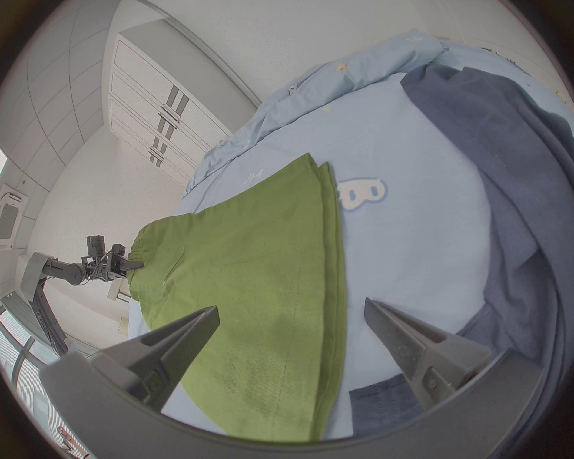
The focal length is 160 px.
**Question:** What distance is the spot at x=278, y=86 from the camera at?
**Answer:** 42.9 inches

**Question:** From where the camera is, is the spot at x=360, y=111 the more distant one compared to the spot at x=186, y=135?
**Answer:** no

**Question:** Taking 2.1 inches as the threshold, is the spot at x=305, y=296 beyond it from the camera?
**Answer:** yes

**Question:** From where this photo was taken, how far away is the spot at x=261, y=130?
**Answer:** 17.6 inches

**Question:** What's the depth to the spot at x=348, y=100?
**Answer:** 10.3 inches

